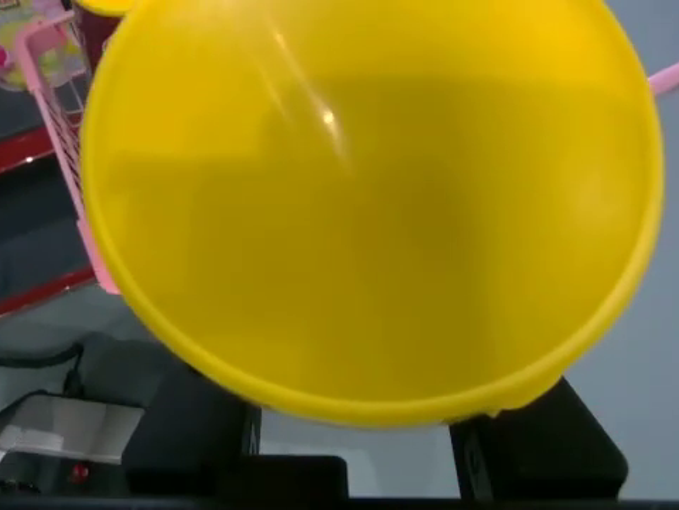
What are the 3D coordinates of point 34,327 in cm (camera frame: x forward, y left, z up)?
(99.4, 69.2, -16.6)

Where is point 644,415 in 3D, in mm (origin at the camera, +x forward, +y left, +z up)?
(1129, -705, -374)

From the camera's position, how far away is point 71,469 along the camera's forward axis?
0.78 m

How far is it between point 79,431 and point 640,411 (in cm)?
121.2

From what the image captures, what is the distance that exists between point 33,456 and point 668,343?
4.585 feet

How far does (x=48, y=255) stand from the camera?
945 mm

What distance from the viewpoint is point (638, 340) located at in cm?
117.3

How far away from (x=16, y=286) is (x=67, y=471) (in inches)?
16.10

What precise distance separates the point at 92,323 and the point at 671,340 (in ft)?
4.52

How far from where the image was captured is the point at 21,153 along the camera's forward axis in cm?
63.8

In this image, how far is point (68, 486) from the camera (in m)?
0.77

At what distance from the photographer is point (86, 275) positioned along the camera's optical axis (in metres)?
0.99

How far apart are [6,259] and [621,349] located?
1424 mm

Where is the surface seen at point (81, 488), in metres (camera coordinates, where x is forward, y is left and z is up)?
(0.773, 0.453, -0.408)

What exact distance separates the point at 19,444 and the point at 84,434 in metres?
0.11

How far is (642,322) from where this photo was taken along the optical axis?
3.872 feet

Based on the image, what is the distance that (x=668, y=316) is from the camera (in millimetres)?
1192

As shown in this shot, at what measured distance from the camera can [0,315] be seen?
3.106 ft
